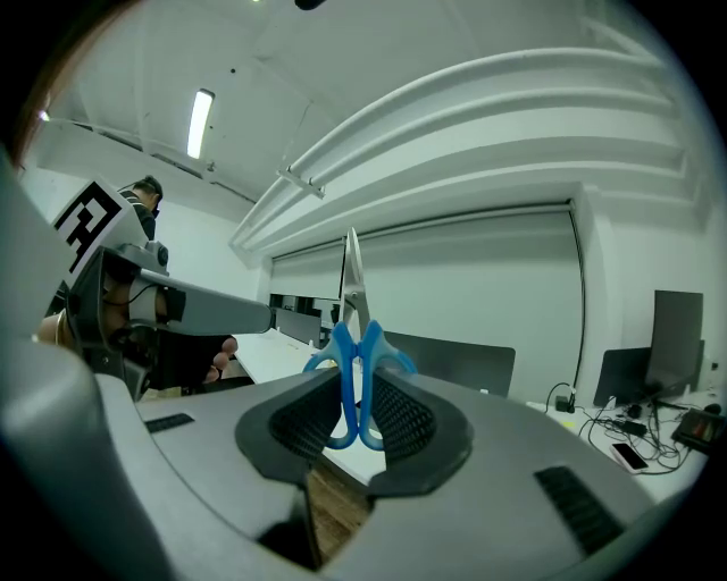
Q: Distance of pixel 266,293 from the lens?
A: about 2.75 m
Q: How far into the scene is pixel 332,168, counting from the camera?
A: about 1.06 m
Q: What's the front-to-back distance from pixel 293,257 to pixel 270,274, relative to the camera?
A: about 0.41 m
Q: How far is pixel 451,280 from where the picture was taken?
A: about 1.02 m
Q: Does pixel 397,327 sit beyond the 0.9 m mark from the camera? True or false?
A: true
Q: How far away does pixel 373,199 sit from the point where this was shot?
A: about 1.35 m
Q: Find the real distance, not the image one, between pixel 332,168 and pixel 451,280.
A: about 1.12 m
